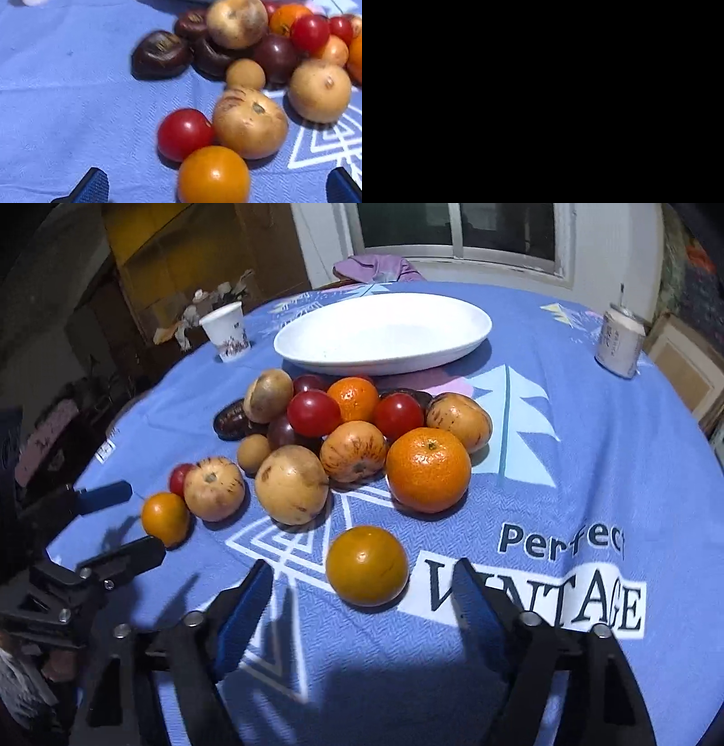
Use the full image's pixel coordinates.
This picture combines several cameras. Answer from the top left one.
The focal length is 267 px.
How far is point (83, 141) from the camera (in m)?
0.16
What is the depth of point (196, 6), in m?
0.28
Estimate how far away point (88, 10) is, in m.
0.26
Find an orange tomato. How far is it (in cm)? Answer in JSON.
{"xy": [213, 183], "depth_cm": 11.4}
